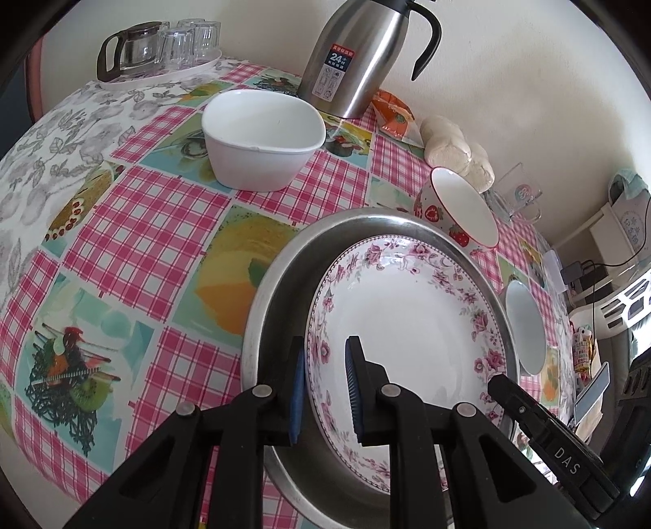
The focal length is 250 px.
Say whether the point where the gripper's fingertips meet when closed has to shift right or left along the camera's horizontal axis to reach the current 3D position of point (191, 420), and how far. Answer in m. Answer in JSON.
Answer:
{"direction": "left", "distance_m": 0.040}

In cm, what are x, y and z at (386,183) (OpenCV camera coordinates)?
(7.9, -12.4, 29.6)

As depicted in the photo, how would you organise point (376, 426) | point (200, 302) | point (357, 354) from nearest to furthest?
1. point (376, 426)
2. point (357, 354)
3. point (200, 302)

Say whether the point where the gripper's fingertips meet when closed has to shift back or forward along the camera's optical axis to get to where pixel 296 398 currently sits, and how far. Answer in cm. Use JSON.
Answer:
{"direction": "back", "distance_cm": 5.4}

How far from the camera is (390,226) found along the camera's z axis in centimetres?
17.5

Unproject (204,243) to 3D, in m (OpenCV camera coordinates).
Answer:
(-0.095, -0.029, 0.180)

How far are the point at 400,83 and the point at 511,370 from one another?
1.781ft

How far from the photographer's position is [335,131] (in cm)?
31.4

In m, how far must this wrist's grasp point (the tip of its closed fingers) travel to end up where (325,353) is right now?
0.008

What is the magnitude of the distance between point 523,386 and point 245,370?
36.1 centimetres

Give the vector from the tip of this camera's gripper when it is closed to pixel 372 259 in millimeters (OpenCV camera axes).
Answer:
(33, -49, 39)

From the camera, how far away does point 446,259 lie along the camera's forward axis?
0.189 metres

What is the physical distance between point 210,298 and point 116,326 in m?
0.077

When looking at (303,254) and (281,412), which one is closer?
(281,412)

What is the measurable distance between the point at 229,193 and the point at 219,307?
10.9 centimetres

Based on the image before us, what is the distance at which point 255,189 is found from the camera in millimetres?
213

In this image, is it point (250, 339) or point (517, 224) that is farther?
point (517, 224)

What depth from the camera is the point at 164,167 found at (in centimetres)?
19.3

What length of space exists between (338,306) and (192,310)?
10.1 centimetres

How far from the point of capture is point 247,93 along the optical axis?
0.631ft

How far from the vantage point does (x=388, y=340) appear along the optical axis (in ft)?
0.557

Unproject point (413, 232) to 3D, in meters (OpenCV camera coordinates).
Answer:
(0.069, -0.037, 0.183)

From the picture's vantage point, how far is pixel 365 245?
158mm

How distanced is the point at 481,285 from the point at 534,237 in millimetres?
509

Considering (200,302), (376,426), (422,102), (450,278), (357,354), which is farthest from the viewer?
(422,102)

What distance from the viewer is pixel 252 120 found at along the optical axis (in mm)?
220

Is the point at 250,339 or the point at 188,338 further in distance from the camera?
the point at 188,338
